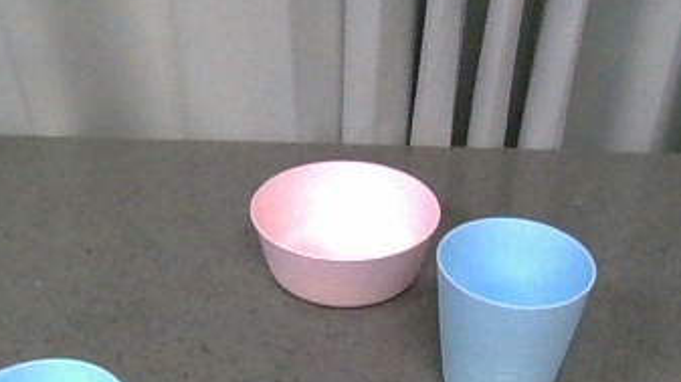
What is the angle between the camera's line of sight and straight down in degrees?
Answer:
61
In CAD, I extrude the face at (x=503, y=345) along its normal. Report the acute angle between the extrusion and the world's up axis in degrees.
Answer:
80
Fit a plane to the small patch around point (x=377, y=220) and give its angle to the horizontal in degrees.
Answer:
53
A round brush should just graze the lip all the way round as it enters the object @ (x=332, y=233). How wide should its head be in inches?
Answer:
4
